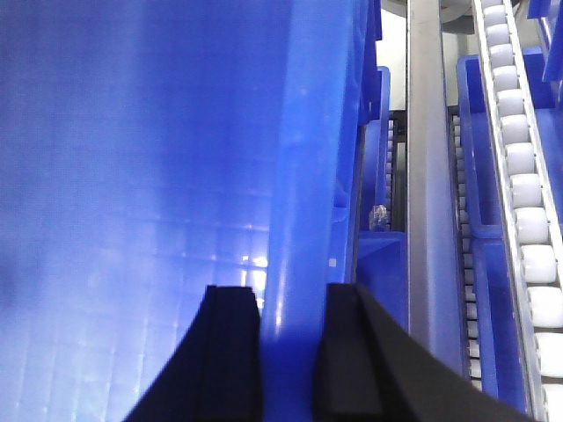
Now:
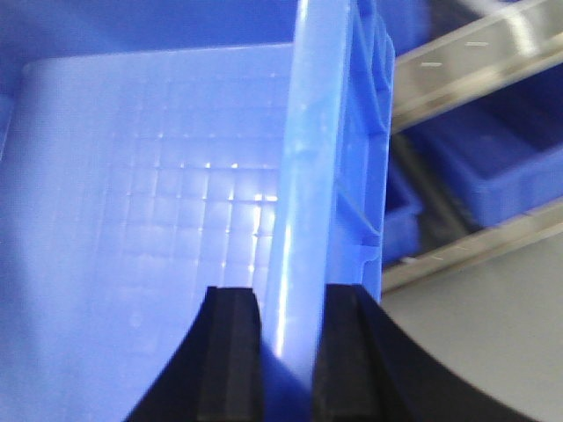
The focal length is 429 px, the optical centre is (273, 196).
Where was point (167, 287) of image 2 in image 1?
[139, 241]
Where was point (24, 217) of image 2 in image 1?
out of view
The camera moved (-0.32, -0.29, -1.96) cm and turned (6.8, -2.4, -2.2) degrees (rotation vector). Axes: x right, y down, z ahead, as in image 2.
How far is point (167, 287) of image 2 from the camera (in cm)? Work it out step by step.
Same point in image 1: (139, 241)
Lens distortion: small
Without the rotation = (139, 241) rotated by (-6.8, 2.4, 2.2) degrees = (154, 288)
Disparity in x = 154 − 167 = -13 px
Pixels from centre = 154 − 273 = -119 px
Depth = (focal length × move right − pixels from centre × move ahead) / disparity = (429 × (-0.32) − (-119) × (-1.96)) / (-13) = (-137.28 − 233.24) / (-13) = -370.52 / (-13) = 28.5 cm
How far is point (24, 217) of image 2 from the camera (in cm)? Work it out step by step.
Same point in image 1: out of view, so can't triangulate
Depth by eye ≈ 34.6 cm
